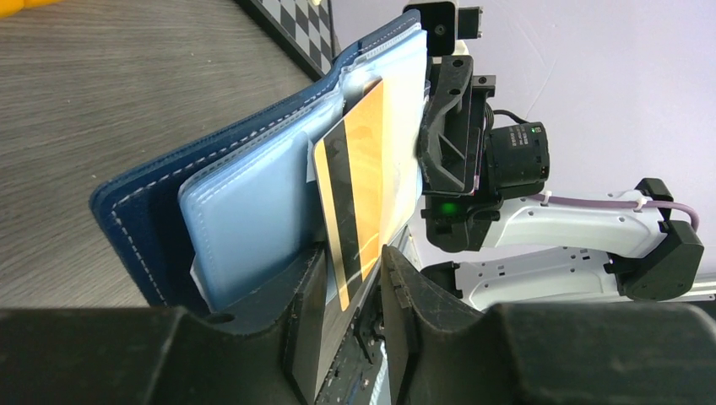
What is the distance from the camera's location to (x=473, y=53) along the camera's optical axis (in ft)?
2.27

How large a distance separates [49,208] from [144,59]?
14.6 cm

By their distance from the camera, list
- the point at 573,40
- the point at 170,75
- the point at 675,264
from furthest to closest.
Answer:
1. the point at 573,40
2. the point at 675,264
3. the point at 170,75

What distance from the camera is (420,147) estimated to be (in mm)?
189

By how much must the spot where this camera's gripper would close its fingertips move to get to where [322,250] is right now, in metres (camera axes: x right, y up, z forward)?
(-0.010, 0.002, -0.018)

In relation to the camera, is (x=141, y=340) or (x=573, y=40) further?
(x=573, y=40)

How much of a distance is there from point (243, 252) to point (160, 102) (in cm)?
25.5

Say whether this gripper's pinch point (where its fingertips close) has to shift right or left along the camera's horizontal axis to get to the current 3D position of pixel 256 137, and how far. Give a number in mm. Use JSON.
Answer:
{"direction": "left", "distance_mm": 24}

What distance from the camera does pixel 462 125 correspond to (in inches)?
10.13

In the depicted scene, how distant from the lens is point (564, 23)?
2.105 ft

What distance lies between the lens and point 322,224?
13.3 centimetres

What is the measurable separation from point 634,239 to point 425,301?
1.349 feet

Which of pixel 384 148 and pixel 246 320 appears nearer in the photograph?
pixel 246 320

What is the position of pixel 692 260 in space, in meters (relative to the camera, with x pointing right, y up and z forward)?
(0.345, -0.059, 0.372)

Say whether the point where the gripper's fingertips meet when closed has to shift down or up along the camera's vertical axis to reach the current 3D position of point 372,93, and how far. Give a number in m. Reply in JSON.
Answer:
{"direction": "up", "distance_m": 0.058}

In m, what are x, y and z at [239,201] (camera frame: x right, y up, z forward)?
(-0.030, 0.001, 0.093)

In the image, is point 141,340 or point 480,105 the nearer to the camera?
point 141,340

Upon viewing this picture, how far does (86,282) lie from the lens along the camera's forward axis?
220mm

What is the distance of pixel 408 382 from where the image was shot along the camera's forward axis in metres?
0.07

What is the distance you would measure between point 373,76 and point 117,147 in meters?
0.22

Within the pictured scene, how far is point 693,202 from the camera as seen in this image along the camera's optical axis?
2.286 feet

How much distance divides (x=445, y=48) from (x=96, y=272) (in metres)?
0.29

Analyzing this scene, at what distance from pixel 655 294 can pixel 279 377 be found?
514mm

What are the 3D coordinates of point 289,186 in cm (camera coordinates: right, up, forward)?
(-2.0, 0.5, 10.9)

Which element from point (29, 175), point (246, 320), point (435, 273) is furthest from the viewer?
point (435, 273)

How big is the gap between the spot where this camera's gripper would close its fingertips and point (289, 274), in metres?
0.05

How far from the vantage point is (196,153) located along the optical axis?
0.09m
